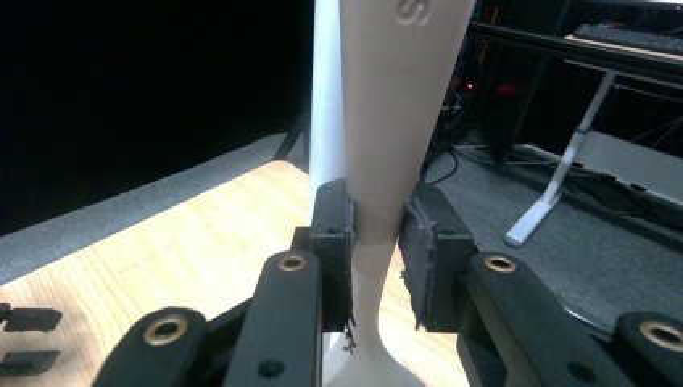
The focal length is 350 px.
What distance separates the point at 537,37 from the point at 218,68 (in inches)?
44.78

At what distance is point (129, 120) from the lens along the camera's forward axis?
4.153ft

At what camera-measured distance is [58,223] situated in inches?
51.94

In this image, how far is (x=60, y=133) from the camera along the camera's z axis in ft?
3.707

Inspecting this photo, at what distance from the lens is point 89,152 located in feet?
4.008

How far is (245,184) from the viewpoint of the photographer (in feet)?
2.060

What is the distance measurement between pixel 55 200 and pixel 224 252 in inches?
42.61

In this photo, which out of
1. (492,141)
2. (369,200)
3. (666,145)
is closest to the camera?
(369,200)

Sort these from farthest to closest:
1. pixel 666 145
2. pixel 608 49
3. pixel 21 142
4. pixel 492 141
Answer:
pixel 492 141
pixel 666 145
pixel 21 142
pixel 608 49

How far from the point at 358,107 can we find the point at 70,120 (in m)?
1.400

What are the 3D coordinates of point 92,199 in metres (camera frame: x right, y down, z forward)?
(-0.916, 0.023, 1.282)

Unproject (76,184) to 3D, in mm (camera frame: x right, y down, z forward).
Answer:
(-941, -30, 1236)

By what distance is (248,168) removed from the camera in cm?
165.8

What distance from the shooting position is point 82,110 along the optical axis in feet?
3.752

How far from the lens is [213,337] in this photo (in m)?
0.061

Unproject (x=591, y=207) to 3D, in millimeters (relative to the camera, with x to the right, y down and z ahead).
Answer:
(1149, 65, 1591)

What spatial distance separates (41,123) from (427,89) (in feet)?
4.598

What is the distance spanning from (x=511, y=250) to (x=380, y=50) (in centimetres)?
146.4

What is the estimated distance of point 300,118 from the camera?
1604 mm

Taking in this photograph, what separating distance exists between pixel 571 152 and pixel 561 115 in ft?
1.742

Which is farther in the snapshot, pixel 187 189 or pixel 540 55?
pixel 187 189

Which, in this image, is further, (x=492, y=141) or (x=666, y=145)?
(x=492, y=141)

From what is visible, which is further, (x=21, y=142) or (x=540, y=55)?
(x=540, y=55)
